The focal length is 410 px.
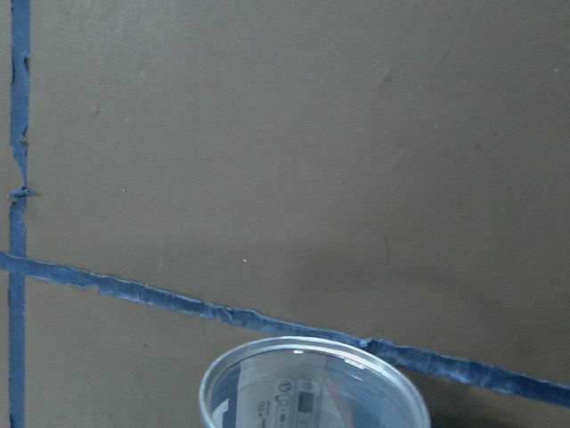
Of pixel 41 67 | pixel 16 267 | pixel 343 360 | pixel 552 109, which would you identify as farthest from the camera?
pixel 16 267

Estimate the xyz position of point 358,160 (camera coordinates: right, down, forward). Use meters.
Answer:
(0.028, -0.021, 0.161)

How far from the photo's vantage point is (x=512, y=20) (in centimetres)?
14.2

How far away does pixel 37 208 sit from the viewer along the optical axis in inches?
7.80

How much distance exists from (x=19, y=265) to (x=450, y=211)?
0.20 m

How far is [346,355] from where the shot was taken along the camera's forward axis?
16.4 cm

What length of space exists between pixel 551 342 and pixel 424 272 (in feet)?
0.17

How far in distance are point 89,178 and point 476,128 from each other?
6.45 inches

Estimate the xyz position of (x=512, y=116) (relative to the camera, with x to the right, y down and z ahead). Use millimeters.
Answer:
(80, -35, 146)

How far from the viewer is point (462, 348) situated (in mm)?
162

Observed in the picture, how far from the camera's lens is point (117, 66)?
0.18 m

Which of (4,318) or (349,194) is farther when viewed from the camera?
(4,318)

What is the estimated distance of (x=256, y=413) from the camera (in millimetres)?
162

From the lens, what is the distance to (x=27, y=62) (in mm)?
188

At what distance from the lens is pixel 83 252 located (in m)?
0.20

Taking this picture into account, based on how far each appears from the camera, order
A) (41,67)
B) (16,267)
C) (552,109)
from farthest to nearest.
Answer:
1. (16,267)
2. (41,67)
3. (552,109)

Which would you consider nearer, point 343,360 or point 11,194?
point 343,360

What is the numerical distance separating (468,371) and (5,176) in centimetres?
22.5

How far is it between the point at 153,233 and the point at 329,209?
0.08 metres

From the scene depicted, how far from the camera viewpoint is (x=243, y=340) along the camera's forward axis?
18.3 cm

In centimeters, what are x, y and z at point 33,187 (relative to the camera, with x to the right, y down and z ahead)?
(-12.0, -1.4, 19.7)

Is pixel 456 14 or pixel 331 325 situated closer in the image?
pixel 456 14

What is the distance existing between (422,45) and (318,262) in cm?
9.1
